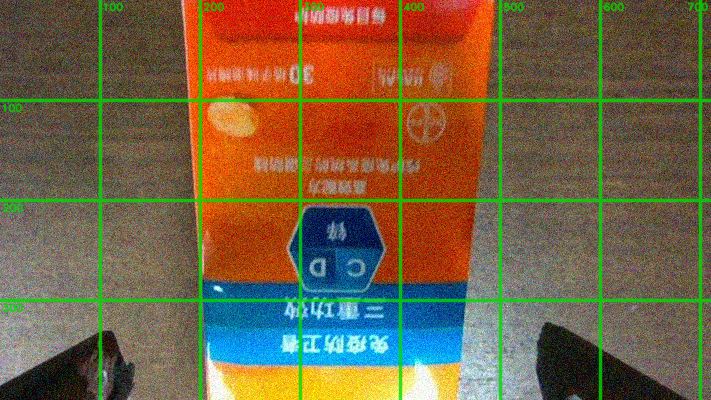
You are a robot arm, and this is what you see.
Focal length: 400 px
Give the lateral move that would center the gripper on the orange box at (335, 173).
right 0.005 m
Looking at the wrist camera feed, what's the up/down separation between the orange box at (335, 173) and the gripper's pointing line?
up 0.039 m
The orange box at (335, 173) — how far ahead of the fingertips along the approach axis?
approximately 0.018 m
